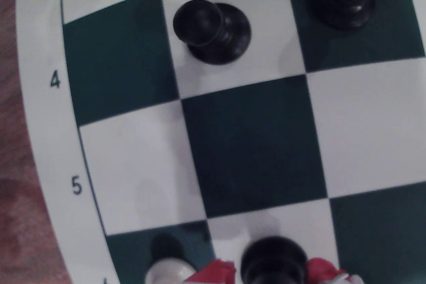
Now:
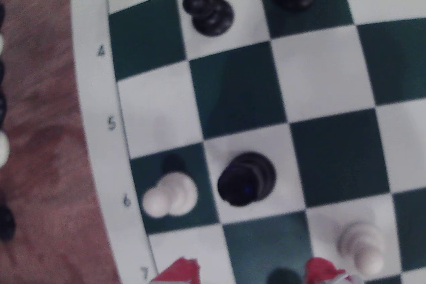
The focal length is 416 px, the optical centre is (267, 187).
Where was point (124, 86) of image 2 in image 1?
[89, 134]
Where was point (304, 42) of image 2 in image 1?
[355, 79]
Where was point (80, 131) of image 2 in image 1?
[37, 191]
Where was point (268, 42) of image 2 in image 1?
[302, 77]
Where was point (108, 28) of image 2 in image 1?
[63, 46]
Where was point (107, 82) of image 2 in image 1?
[66, 125]
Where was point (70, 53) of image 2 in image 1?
[16, 80]
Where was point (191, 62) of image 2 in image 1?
[185, 101]
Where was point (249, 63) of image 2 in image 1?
[273, 108]
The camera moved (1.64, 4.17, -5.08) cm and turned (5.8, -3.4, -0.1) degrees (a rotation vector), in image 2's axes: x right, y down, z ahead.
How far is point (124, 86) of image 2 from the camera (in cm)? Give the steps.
In image 1: (89, 134)
Lens distortion: too large to triangulate
Depth: about 17.5 cm
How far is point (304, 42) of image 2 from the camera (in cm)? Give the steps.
In image 1: (355, 79)
Lens distortion: too large to triangulate
Depth: about 16.4 cm
